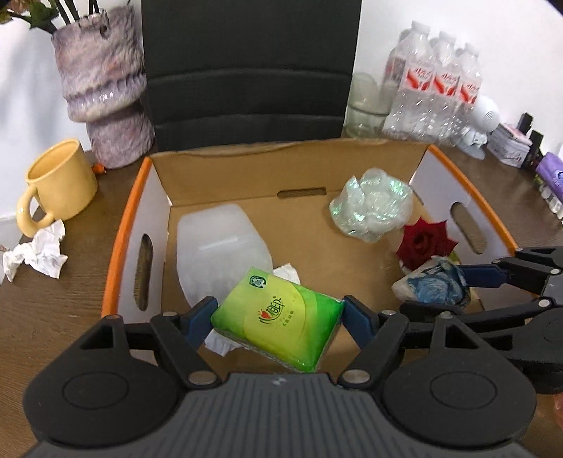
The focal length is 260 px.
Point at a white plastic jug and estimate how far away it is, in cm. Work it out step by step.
Position in the image: (218, 242)
Endpoints: (176, 265), (264, 241)
Size in the image = sqrt((264 - 176)^2 + (265 - 241)^2) = 91 px
Real size: about 6.5 cm
Distance from the camera = focal length * real size / size in the image = 260 * 6.5 / 91 = 18.6 cm
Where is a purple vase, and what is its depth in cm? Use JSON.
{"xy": [102, 88], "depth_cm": 23.6}
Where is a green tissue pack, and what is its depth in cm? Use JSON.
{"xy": [281, 317], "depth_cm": 13.3}
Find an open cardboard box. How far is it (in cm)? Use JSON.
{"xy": [225, 175], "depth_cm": 26.0}
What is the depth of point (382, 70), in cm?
37.4
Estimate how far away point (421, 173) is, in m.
0.30
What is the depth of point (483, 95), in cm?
37.1
